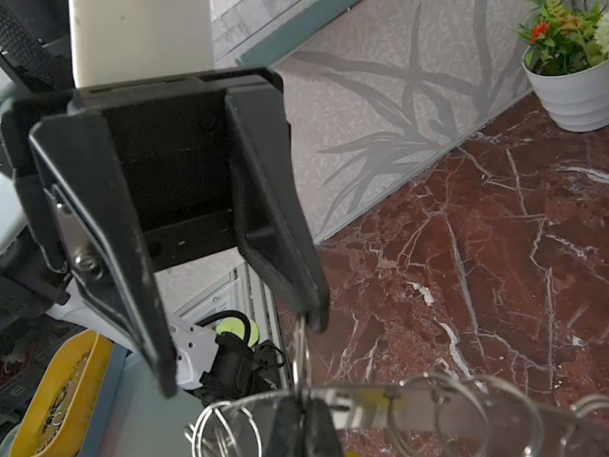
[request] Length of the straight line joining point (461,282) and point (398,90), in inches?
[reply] 14.2 in
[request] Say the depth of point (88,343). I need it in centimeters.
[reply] 95.6 cm
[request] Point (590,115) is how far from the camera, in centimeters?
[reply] 57.8 cm
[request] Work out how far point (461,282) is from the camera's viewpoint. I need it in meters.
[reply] 0.582 m
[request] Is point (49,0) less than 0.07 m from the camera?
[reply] no
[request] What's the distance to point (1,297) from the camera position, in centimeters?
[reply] 40.4 cm
